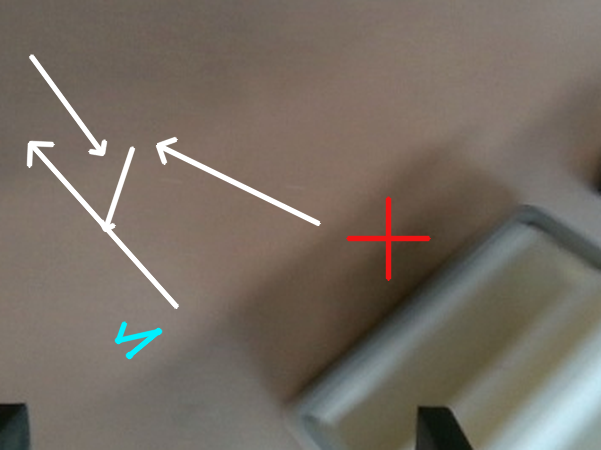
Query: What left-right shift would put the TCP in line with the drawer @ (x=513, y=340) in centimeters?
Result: Approximately 21.9 centimetres right.
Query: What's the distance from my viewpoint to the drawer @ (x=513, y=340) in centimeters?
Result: Approximately 54.8 centimetres.
